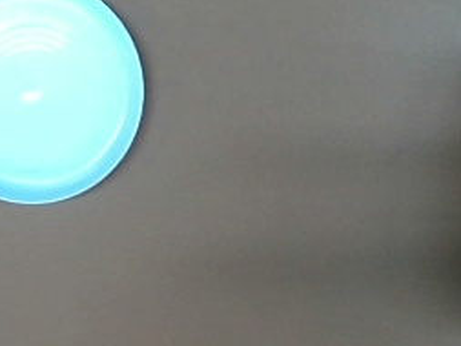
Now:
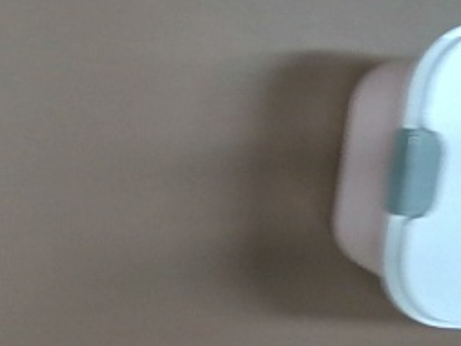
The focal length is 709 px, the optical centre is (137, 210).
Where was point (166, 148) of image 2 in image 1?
[371, 141]
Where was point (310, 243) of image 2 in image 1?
out of view
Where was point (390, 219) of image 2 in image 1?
out of view
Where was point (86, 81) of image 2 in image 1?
[289, 68]
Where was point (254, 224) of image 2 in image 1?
out of view
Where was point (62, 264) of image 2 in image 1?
[252, 258]
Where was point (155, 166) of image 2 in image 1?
[357, 160]
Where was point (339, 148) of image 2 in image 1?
out of view
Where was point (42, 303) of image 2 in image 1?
[229, 296]
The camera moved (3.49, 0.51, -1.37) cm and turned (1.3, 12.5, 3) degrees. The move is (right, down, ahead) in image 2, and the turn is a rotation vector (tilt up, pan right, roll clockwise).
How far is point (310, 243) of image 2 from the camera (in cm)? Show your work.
In image 1: out of view, so can't triangulate
Estimated depth ≈ 68.2 cm
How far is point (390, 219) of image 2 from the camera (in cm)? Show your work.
In image 1: out of view, so can't triangulate
Estimated depth ≈ 53.3 cm
